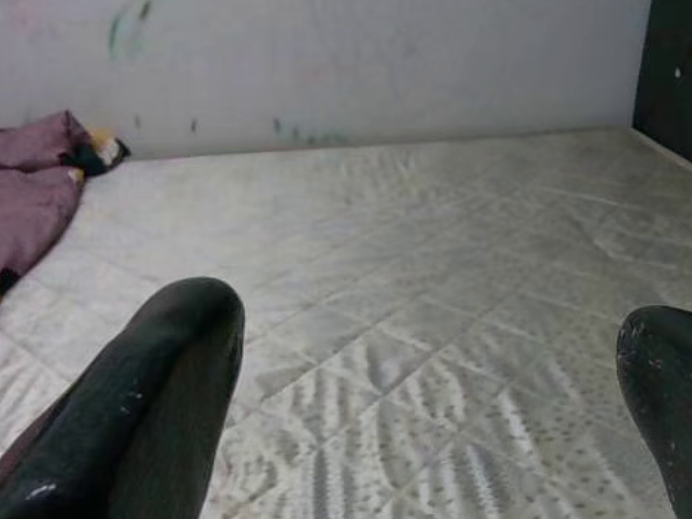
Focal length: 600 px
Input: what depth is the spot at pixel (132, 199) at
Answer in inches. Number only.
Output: 45.5
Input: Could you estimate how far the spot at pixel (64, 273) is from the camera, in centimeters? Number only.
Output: 92.4
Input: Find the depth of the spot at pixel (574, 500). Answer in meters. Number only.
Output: 0.496
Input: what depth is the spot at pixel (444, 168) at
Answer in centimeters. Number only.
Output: 121.0
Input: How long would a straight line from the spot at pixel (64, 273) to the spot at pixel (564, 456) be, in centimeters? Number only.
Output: 74.6
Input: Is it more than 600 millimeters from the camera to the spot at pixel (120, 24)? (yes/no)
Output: Yes.
